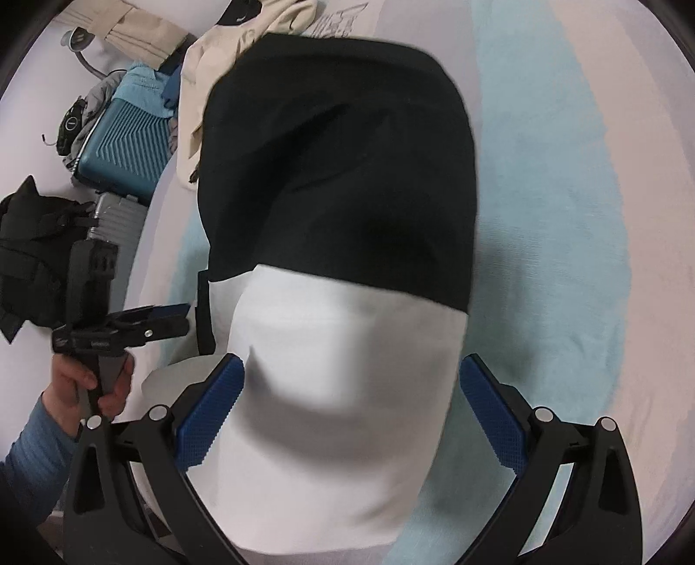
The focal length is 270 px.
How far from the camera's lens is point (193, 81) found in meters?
0.398

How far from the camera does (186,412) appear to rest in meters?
0.063

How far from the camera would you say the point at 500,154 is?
0.184m

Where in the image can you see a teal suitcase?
(126, 150)

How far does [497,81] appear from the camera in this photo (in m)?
0.199

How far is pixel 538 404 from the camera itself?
14.0cm

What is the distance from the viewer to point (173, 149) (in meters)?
0.525

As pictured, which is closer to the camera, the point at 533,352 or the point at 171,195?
the point at 533,352

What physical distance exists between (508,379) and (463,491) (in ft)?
0.316

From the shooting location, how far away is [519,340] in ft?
0.519

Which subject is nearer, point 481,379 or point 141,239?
point 481,379

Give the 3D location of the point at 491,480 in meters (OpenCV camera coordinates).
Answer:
(0.106, 0.153, 0.137)

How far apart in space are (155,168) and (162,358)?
20.90 inches

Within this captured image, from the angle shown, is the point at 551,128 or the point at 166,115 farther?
the point at 166,115

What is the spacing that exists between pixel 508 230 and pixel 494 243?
0.048ft

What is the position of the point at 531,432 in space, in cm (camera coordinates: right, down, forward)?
(5.5, 4.7, 5.8)

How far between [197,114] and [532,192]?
1.895 feet

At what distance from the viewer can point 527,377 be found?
150 millimetres
